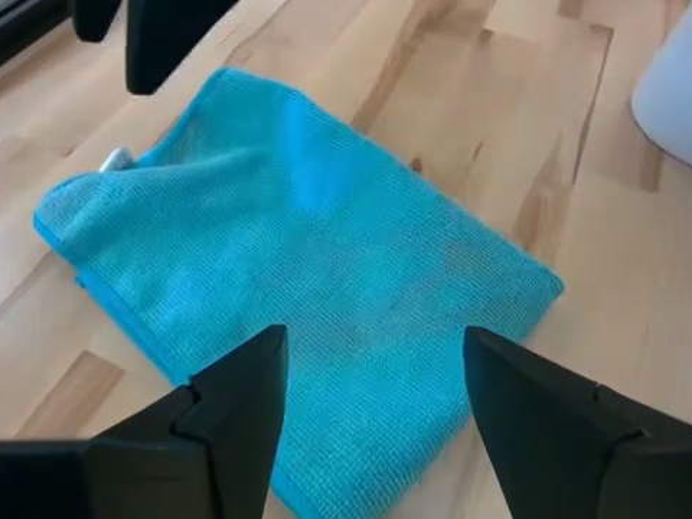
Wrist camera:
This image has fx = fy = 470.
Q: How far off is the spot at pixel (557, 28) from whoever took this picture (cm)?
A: 34.5 cm
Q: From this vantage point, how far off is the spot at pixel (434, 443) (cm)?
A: 17.8 cm
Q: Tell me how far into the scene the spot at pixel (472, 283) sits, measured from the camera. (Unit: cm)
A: 21.4 cm
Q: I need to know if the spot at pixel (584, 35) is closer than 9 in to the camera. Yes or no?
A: no
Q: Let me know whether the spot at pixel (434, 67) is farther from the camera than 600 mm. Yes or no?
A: no
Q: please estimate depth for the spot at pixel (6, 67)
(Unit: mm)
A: 300 mm
